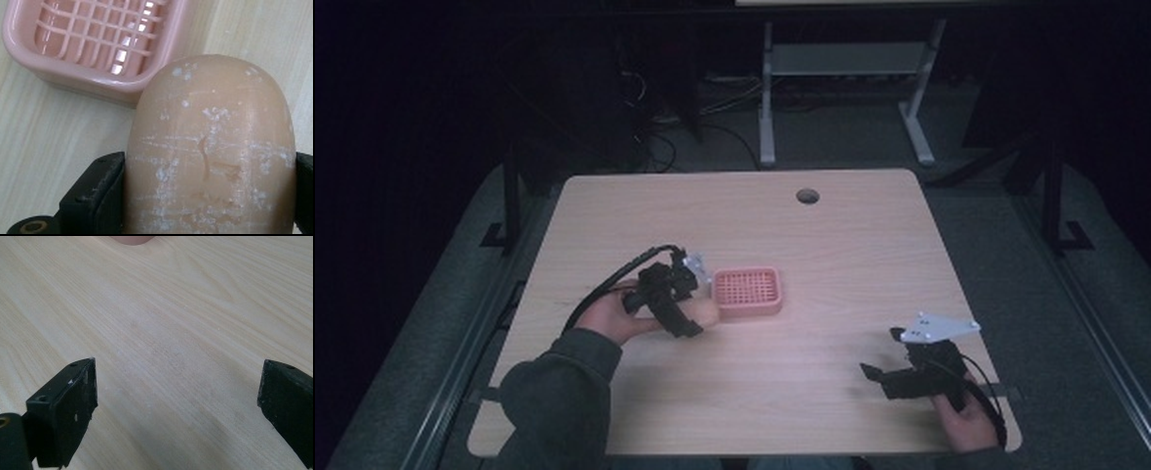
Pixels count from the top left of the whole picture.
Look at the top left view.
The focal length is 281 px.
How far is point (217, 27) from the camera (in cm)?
16.8
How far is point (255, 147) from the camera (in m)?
0.079
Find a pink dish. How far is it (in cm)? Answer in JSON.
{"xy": [97, 44], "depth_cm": 15.0}
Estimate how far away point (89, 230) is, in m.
0.066
